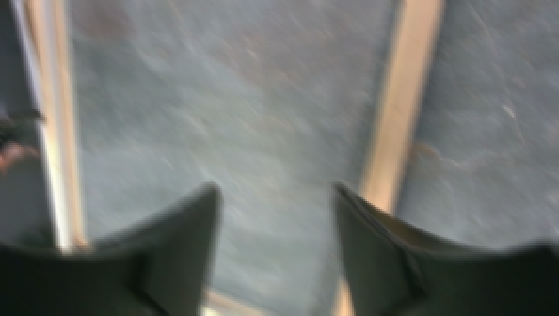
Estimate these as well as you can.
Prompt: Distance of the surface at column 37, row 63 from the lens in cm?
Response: 29.5 cm

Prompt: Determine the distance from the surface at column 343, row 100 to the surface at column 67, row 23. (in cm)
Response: 27.3 cm

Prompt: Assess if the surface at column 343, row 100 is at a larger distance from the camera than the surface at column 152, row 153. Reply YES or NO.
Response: NO

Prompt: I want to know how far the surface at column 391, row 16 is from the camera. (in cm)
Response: 17.7 cm

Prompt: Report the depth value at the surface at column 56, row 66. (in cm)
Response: 27.3 cm

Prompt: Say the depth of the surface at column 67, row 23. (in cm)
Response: 27.1 cm

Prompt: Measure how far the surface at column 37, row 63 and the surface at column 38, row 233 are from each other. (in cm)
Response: 21.5 cm

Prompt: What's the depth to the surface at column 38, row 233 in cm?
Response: 36.4 cm

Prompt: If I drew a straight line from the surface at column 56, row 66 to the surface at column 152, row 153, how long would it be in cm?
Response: 12.8 cm

